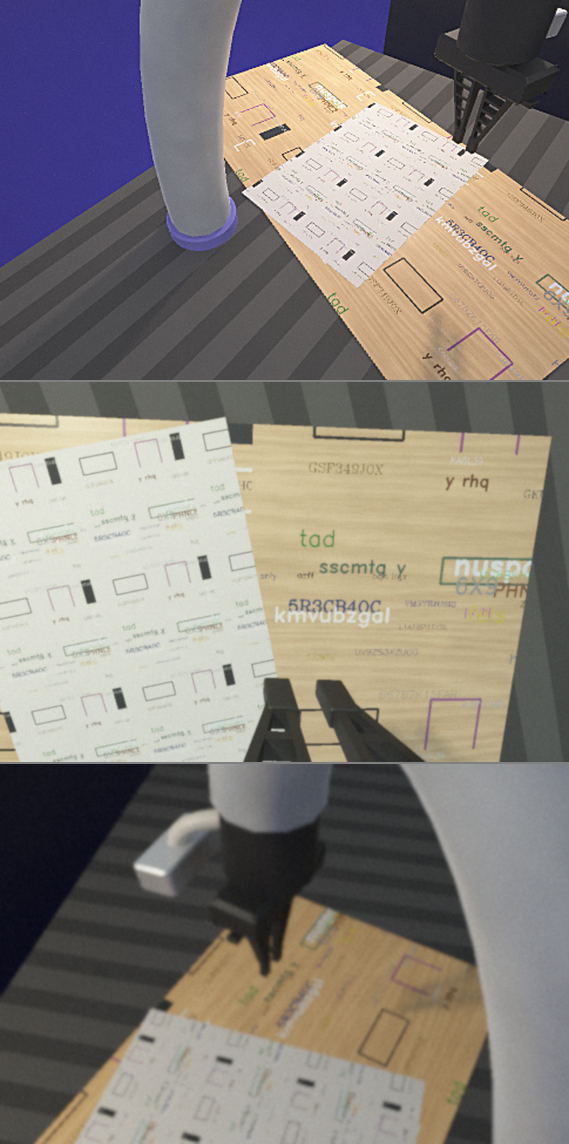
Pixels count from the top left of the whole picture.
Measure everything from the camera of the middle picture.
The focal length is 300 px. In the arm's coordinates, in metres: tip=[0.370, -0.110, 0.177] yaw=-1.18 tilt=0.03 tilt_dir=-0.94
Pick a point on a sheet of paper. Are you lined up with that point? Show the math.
Sheet of paper: pixel (115, 616)
Where the gripper would land: (266, 605)
Offset right in the picture ≈ -0.112 m
Offset up in the picture ≈ -0.012 m
Picture right, in the arm's axes = (cos(yaw), sin(yaw)) = (cos(-1.18), sin(-1.18)) = (0.381, -0.925)
Picture up, in the arm's axes = (-sin(yaw), cos(yaw)) = (0.925, 0.381)
Move = offset right * picture right + offset up * picture up = -0.112 * (0.381, -0.925) + (-0.012) * (0.925, 0.381) = (-0.054, 0.099) m
New position = tip + move = (0.370, -0.110) + (-0.054, 0.099) = (0.316, -0.011) m
Distance to move = sqrt((-0.054)^2 + 0.099^2) = 0.113 m
Lined up (within 0.02 m)? 0.113 >= 0.02, so no
